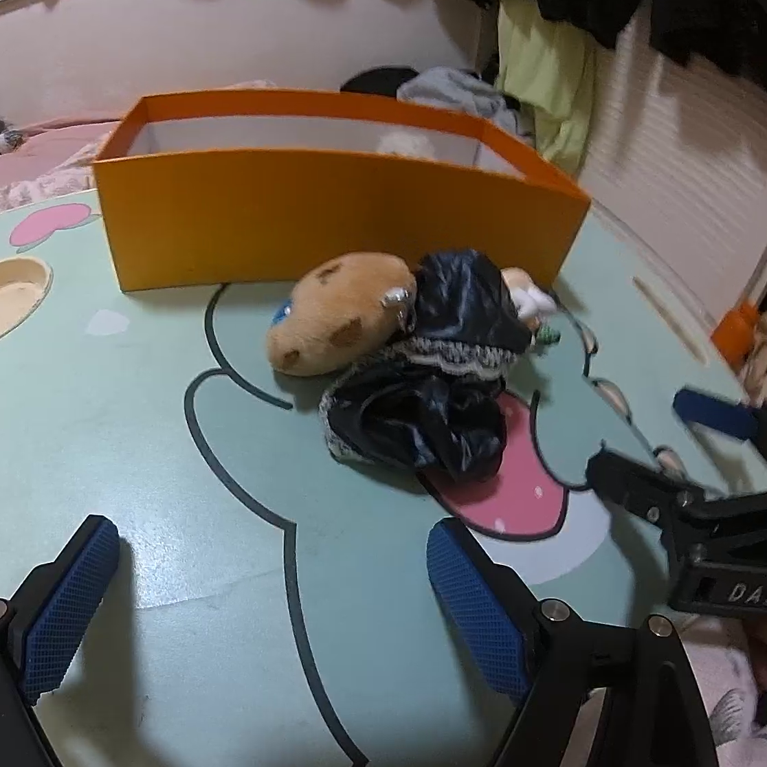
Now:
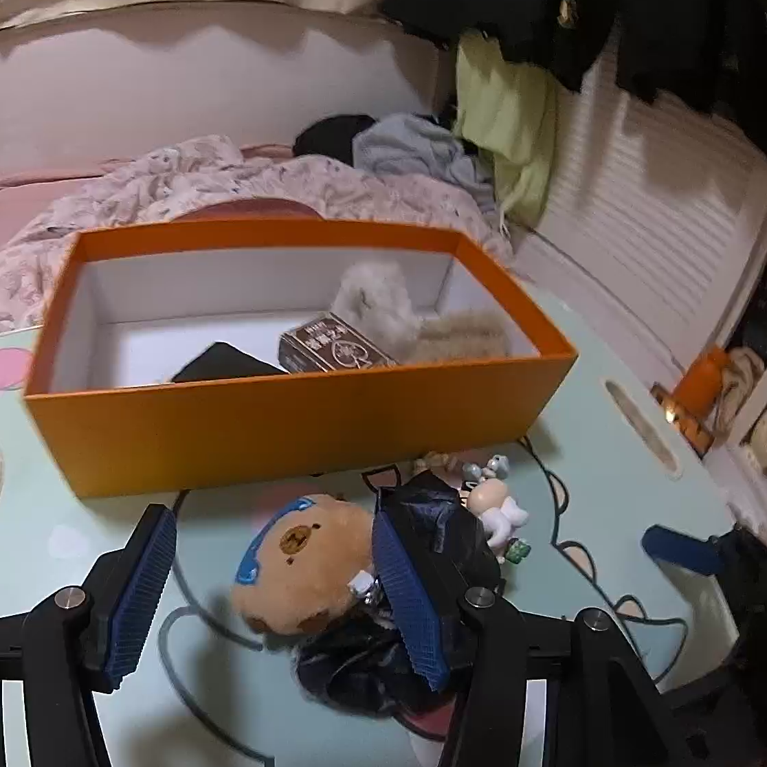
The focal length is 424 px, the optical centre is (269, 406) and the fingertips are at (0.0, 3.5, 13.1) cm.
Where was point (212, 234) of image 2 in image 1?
[260, 102]
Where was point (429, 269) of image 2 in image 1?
[459, 152]
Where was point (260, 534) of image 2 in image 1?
[295, 286]
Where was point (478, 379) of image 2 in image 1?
[493, 190]
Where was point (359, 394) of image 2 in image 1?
[383, 184]
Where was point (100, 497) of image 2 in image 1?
[145, 289]
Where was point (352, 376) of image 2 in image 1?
[374, 159]
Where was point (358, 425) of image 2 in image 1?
[386, 220]
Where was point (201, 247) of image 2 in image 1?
[249, 112]
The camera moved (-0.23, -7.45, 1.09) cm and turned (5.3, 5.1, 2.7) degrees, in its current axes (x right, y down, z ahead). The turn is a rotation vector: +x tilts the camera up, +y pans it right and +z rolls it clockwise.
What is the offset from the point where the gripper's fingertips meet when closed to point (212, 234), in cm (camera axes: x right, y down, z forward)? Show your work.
Same point in image 1: (260, 102)
Lens distortion: too large to triangulate
Depth by eye ≈ 22.0 cm
Right of the camera ≈ -3.2 cm
Down from the camera ≈ -9.6 cm
From the fingertips = (right, down, depth) - fingertips = (-3.2, -9.6, 22.0) - (0.0, 3.5, 13.1) = (-3.2, -13.1, 8.9) cm
Between the fingers? no
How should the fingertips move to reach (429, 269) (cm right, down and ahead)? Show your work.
Same point in image 1: (459, 152)
Lens distortion: too large to triangulate
Depth by eye ≈ 26.2 cm
Right of the camera ≈ 10.9 cm
Down from the camera ≈ -9.3 cm
From the fingertips = (right, down, depth) - fingertips = (10.9, -9.3, 26.2) - (0.0, 3.5, 13.1) = (10.9, -12.8, 13.1) cm
Between the fingers? no
